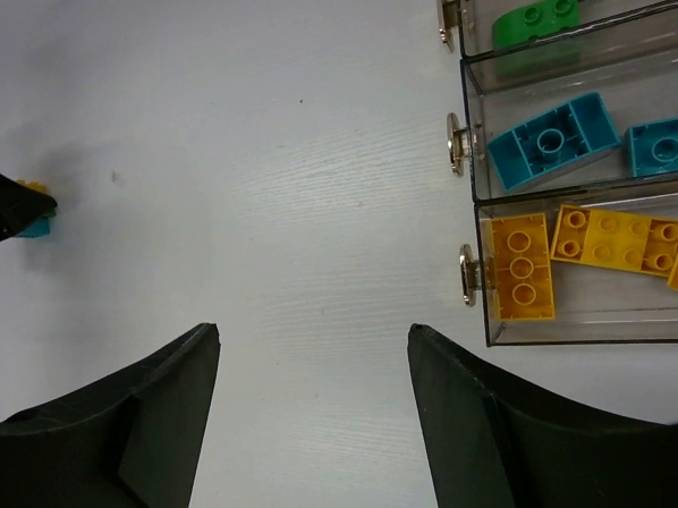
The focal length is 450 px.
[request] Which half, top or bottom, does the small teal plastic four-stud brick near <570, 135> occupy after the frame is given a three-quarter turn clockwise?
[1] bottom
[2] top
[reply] [2] top
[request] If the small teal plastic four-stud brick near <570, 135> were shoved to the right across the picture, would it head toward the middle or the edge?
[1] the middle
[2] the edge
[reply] [2] the edge
